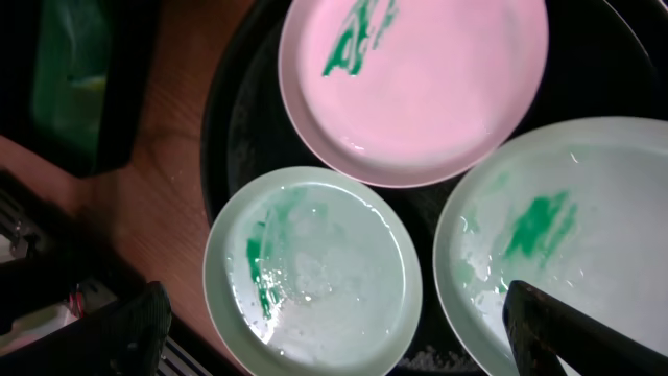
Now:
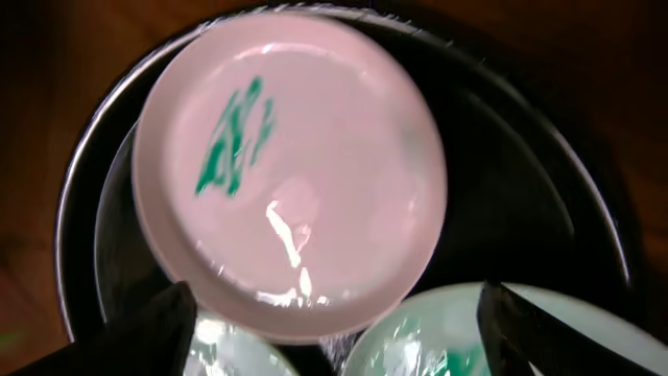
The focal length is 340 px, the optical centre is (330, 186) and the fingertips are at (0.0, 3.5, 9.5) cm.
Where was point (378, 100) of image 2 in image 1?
out of view
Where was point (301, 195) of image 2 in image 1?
[413, 69]
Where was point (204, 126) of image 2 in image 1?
[336, 19]
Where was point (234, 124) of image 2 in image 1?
[362, 15]
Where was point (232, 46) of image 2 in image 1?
out of view
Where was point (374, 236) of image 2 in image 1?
[473, 101]
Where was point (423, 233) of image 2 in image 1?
[520, 93]
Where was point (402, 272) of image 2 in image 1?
[498, 129]
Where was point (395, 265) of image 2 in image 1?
[491, 125]
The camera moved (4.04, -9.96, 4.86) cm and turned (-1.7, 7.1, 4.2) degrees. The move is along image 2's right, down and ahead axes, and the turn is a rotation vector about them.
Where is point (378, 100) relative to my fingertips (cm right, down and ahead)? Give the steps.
In image 1: out of view, so can't triangulate
Depth by eye ≈ 16.9 cm
Right of the camera = (x - centre x) · depth / focal length = (378 - 330) · 16.9 / 340 = 2.4 cm
Down from the camera = (y - centre y) · depth / focal length = (100 - 186) · 16.9 / 340 = -4.3 cm
From the fingertips = (right, down, depth) - fingertips = (2.4, -4.3, 16.9) - (0.0, 3.5, 9.5) = (2.4, -7.8, 7.4) cm
Would the fingertips close on that exact spot? no
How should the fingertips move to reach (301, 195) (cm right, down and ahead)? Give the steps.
In image 1: (413, 69)
Lens distortion: small
Corrected for the turn = (413, 69) rotated by (1.7, -7.1, -4.2) degrees = (361, 56)
Disparity in y = 56 - 195 = -139 px
Pixels from centre = 56 - 186 = -130 px
Depth = (focal length · move down - pixels from centre · move ahead) / disparity = (340 · (-9.96) - (-130) · 4.86) / (-139) = (-3386.4 - (-631.8)) / (-139) = -2754.6 / (-139) = 19.8 cm
Right of the camera = (x - centre x) · depth / focal length = (301 - 330) · 19.8 / 340 = -1.7 cm
Down from the camera = (y - centre y) · depth / focal length = (195 - 186) · 19.8 / 340 = 0.5 cm
From the fingertips = (right, down, depth) - fingertips = (-1.7, 0.5, 19.8) - (0.0, 3.5, 9.5) = (-1.7, -3.0, 10.3) cm
Would the fingertips close on that exact spot? no
